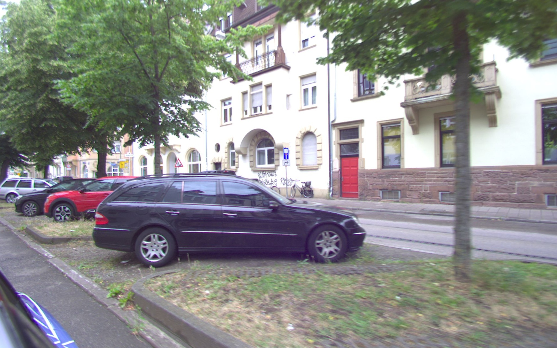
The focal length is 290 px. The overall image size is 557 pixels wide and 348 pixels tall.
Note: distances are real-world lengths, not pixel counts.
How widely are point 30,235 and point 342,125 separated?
13.9m

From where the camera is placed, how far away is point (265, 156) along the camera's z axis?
2106cm

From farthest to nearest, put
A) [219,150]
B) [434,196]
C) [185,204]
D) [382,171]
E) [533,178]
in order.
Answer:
[219,150] > [382,171] > [434,196] > [533,178] > [185,204]

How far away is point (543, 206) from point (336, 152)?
8.93m

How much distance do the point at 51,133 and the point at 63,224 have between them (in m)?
5.69

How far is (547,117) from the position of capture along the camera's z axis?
35.6ft

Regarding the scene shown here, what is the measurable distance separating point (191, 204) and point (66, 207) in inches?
272

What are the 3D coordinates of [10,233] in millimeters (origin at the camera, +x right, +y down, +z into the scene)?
(-7306, 1615, 8000)

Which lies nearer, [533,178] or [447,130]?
[533,178]

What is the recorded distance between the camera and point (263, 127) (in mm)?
19184

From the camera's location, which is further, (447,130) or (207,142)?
(207,142)

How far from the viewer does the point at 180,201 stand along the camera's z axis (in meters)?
4.68

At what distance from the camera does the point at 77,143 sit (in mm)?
13534

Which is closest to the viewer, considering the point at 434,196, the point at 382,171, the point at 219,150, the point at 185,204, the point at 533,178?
the point at 185,204

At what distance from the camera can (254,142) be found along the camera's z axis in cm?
2082

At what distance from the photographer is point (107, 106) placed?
23.3 ft

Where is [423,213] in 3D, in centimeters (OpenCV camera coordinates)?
(567, 148, 1098)

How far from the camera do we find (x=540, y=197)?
10716 millimetres

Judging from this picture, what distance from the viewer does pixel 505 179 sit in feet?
37.3

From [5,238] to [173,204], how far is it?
5.66m

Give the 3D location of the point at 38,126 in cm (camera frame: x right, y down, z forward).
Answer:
(-950, -184, 1167)

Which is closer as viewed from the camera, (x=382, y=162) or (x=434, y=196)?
(x=434, y=196)

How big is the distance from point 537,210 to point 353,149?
365 inches
